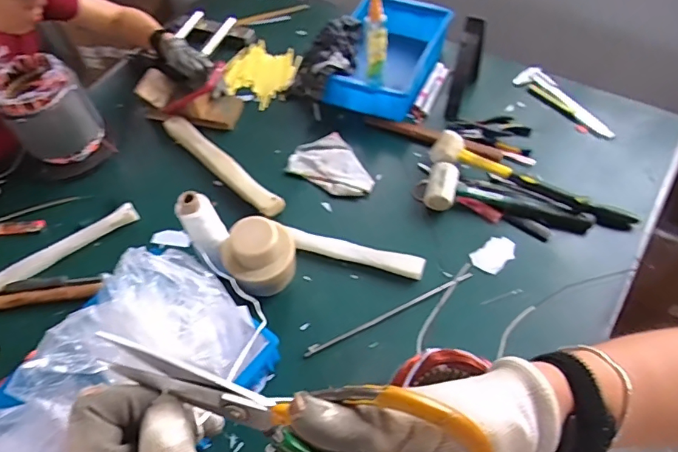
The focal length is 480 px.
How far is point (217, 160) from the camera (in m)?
0.941
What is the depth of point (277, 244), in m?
0.740
